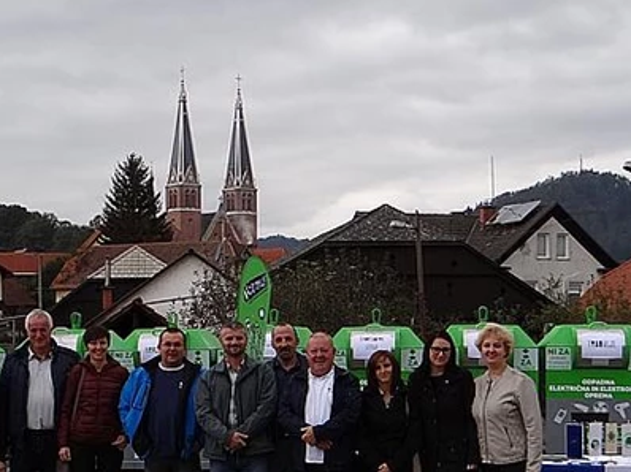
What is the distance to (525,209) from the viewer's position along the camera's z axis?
66.4m

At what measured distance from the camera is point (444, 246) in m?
52.7

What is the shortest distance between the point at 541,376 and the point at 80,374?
812 centimetres

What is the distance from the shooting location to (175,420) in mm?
8704

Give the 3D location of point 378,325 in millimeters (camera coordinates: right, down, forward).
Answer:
(816, 1180, 16792)

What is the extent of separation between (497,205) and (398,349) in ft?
202

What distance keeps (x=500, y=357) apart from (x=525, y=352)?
755 cm

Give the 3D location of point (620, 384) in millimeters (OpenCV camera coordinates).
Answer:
(3648, 1784, 15464)

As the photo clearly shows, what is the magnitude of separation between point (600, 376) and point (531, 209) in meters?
50.1

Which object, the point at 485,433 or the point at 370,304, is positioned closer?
the point at 485,433

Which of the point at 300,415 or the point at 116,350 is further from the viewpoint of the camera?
the point at 116,350

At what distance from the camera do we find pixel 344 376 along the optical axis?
8.46m

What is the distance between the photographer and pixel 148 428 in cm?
875

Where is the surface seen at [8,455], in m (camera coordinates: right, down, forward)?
(-2.23, 1.60, 9.15)

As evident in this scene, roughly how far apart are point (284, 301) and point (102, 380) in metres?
26.9

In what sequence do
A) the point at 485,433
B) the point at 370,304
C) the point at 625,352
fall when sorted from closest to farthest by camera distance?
the point at 485,433
the point at 625,352
the point at 370,304

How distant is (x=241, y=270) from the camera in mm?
12264

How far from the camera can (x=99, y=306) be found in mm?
77722

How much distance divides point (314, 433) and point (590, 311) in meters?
9.36

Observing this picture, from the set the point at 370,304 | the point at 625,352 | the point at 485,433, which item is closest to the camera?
the point at 485,433

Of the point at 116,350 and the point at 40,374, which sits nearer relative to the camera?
the point at 40,374

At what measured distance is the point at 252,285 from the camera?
39.1 ft

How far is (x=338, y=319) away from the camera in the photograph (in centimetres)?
3516
